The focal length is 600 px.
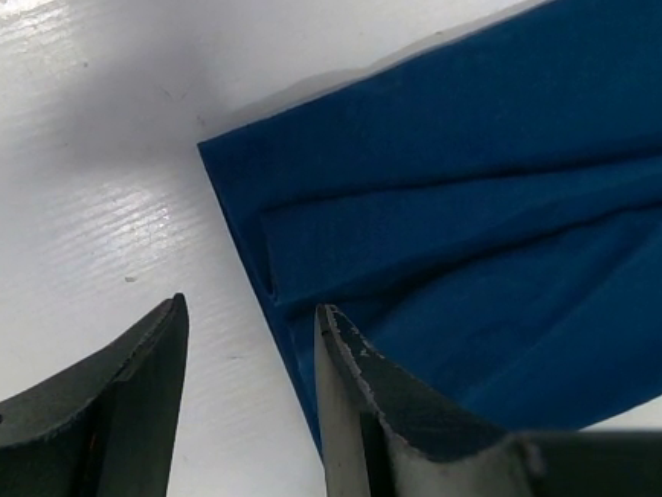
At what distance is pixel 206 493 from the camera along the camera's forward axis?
277mm

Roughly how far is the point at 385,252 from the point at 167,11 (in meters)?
0.119

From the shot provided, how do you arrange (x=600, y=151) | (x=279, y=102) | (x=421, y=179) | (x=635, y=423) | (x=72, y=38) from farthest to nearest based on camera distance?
1. (x=635, y=423)
2. (x=600, y=151)
3. (x=421, y=179)
4. (x=279, y=102)
5. (x=72, y=38)

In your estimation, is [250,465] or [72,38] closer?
[72,38]

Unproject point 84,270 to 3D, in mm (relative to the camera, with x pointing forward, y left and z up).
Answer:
(215, 92, -8)

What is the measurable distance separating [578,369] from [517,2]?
0.178 metres

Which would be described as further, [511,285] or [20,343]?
[511,285]

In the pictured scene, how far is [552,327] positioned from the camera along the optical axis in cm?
28.1

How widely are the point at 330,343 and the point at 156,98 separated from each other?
0.399 ft

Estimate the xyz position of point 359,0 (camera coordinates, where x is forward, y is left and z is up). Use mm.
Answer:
(207, -9, 86)

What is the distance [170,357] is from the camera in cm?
12.3

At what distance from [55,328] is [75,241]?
1.48 inches

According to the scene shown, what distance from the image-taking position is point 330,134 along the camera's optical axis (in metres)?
0.219

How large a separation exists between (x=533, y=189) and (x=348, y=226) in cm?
7.8

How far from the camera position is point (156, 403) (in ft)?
0.361

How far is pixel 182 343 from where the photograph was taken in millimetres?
140

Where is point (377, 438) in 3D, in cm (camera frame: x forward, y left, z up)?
(7.2, -0.5, -2.3)

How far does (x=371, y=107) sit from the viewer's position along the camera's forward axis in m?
0.220

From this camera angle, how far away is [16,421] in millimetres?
71

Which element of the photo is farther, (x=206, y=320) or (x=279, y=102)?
(x=206, y=320)

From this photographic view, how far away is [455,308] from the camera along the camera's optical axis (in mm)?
259

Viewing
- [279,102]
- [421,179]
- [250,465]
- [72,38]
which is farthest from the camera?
[250,465]

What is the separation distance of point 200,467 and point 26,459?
233 mm
